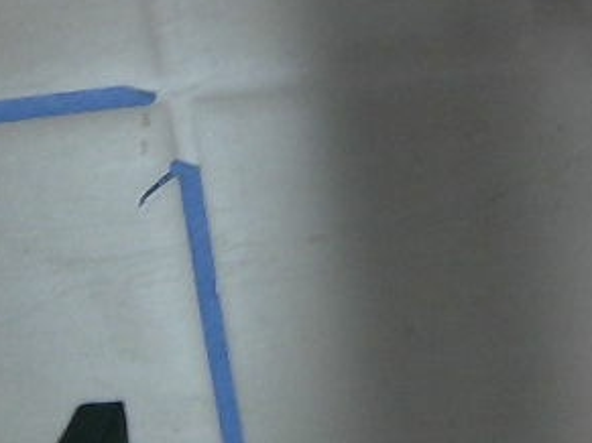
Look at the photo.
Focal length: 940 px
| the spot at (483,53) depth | 38.0 cm. |
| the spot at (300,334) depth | 42.1 cm. |
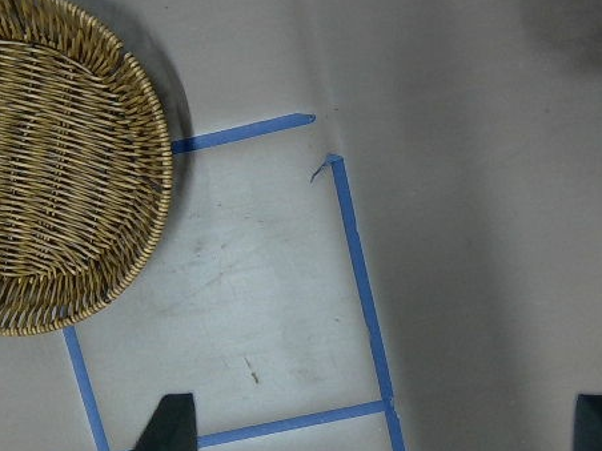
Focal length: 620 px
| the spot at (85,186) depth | 46.4 cm. |
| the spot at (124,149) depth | 45.7 cm. |
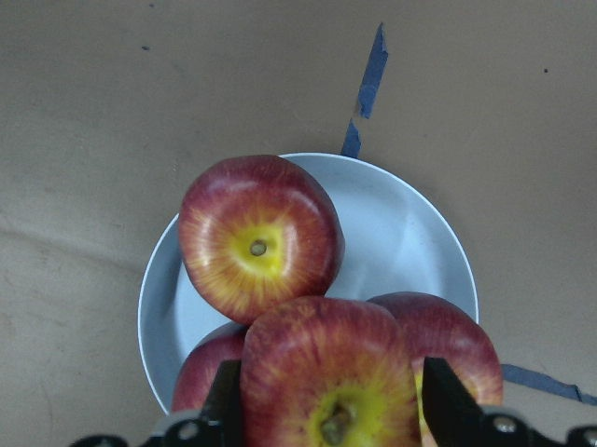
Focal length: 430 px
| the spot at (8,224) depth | 24.7 cm. |
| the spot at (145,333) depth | 23.3 cm. |
